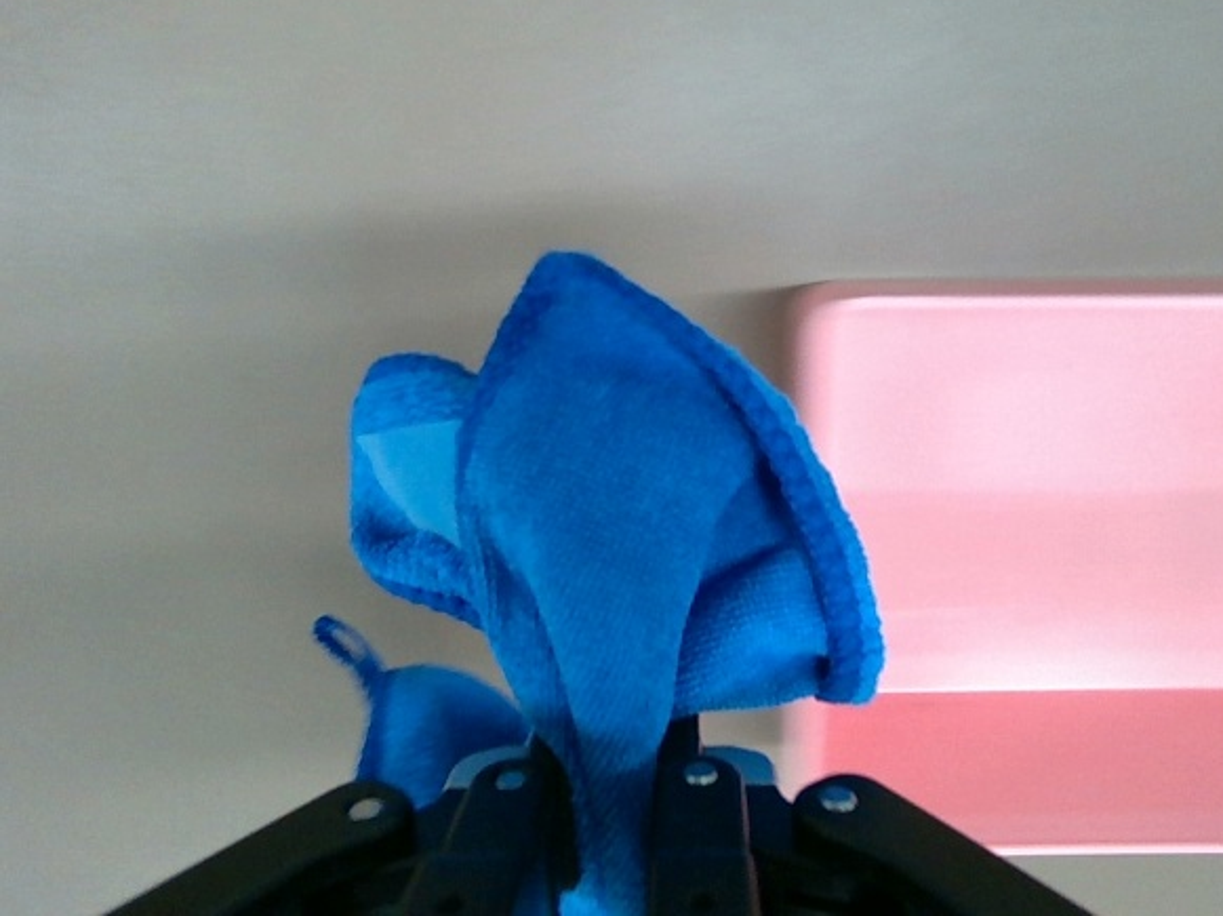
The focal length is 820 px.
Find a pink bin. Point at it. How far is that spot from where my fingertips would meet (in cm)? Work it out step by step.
Where the fingertips would meet: pixel (624, 710), depth ~ 16.4 cm
Pink bin: pixel (1091, 483), depth ~ 38.7 cm
Forward = object depth - fingertip depth = 38.7 - 16.4 = 22.3 cm
Right of the fingertips ~ 20.8 cm
Down from the fingertips ~ -2.7 cm
Distance = sqrt(forward**2 + right**2 + down**2) = sqrt(22.3**2 + 20.8**2 + (-2.7)**2) = 30.6 cm
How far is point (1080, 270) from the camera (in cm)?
36.0
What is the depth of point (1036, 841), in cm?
34.5
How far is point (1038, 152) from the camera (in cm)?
34.5
